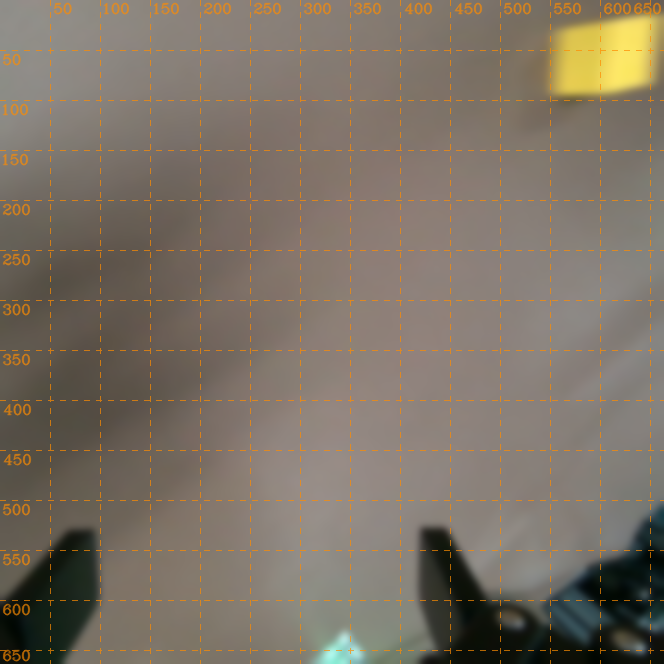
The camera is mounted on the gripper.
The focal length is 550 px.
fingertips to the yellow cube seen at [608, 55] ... 43 cm
